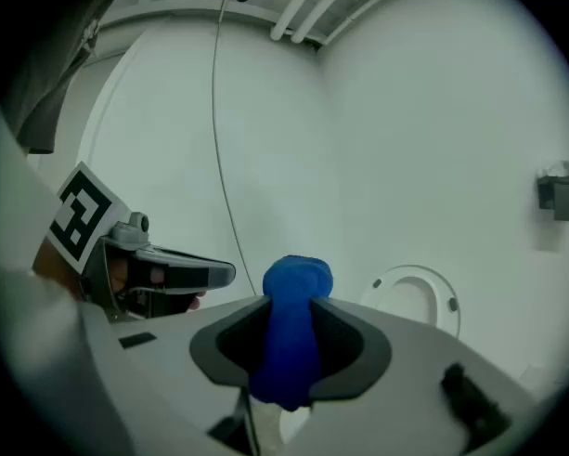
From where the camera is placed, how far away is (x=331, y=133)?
87.5cm

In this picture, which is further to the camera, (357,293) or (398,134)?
(357,293)

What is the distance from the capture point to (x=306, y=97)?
75.7 centimetres

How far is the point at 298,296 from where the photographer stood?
0.335 ft

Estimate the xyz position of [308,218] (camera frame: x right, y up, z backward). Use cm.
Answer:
(13.9, 5.4, -79.6)

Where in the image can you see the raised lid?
(419, 301)

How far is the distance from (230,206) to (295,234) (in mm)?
364

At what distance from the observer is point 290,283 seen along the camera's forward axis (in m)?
0.107

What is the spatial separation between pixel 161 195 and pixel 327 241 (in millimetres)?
896

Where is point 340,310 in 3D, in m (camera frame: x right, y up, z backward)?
(0.034, -0.051, -0.075)

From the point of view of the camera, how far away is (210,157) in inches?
21.54

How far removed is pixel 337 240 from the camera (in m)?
0.902

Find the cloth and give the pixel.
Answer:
(293,335)

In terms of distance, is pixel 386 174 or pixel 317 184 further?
pixel 317 184

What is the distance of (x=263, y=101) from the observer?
0.629 m

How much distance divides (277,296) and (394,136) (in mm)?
871

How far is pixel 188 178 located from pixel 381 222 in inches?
37.84

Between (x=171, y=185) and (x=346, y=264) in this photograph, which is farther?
(x=346, y=264)

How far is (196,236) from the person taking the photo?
0.540 meters
